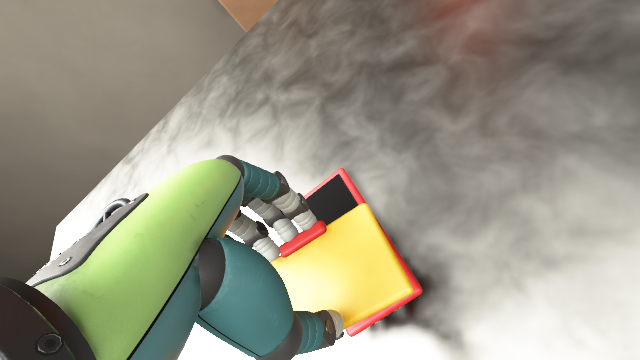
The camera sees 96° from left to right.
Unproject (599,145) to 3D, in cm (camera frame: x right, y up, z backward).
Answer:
(20.2, 2.5, -21.0)

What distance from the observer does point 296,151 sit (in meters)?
0.372

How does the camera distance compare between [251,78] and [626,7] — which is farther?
[251,78]

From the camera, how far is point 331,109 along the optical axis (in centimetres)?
37.2

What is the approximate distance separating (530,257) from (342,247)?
0.134 meters

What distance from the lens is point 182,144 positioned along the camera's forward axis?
54.0 centimetres

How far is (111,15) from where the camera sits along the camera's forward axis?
1150 mm

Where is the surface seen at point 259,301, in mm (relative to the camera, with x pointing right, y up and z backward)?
(-20, -40, -97)

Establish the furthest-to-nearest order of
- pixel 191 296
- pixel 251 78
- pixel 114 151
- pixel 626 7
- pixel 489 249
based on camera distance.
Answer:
pixel 114 151, pixel 251 78, pixel 626 7, pixel 489 249, pixel 191 296

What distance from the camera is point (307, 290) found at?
0.191 meters

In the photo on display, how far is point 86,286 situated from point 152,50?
152.2 centimetres

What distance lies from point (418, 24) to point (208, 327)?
1.268 ft

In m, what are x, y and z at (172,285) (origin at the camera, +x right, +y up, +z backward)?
(-0.038, -0.027, -0.075)

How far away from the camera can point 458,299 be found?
215 mm

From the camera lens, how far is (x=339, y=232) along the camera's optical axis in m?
0.196

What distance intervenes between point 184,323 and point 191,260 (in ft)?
0.054

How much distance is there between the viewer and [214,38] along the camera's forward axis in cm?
136.2

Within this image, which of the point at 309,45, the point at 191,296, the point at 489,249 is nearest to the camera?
the point at 191,296

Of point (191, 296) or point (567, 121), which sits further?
point (567, 121)

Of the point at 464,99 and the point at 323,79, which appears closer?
the point at 464,99

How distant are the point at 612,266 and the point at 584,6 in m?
0.229

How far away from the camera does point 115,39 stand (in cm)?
120.4

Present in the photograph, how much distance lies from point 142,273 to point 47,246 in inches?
88.32
